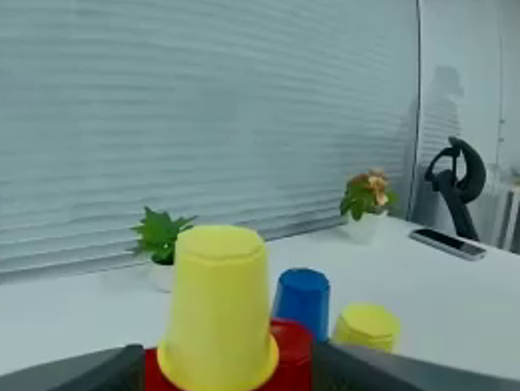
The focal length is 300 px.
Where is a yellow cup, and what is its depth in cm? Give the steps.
Location: (218, 350)
Opposite edges: (172, 311), (267, 311)
Size in pixels = 267 − 172 = 95 px
Real size ≈ 5.0 cm
Depth = focal length × real size / size in pixels = 300 × 5.0 / 95 = 15.8 cm
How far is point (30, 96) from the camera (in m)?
0.366
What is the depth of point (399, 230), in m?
0.664
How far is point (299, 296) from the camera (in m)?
0.258
